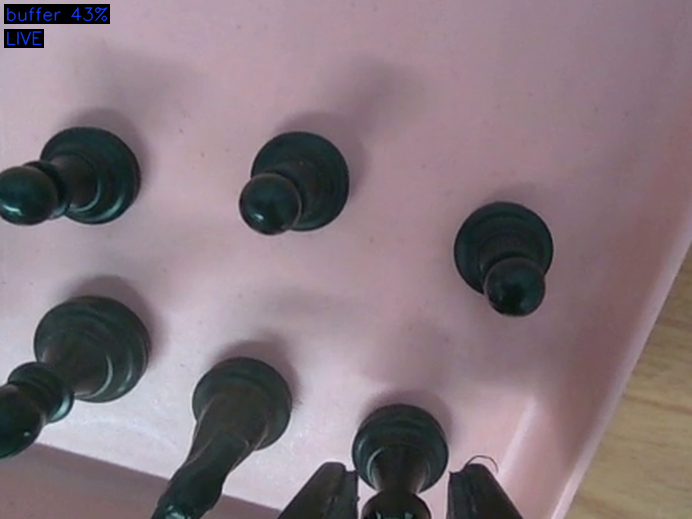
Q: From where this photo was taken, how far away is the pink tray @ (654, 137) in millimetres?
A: About 94 millimetres
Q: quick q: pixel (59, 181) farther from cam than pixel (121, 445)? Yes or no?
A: No
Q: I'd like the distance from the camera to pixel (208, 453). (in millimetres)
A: About 94 millimetres
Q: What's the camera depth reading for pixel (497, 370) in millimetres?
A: About 109 millimetres
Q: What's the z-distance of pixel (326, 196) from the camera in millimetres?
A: About 97 millimetres
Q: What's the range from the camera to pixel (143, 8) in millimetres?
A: About 99 millimetres
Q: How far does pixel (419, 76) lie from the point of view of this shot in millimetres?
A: About 96 millimetres
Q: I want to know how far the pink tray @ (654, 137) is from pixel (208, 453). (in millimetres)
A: About 84 millimetres
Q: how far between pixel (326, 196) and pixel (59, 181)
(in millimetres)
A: About 38 millimetres
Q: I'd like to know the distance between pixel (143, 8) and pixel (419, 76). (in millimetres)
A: About 44 millimetres
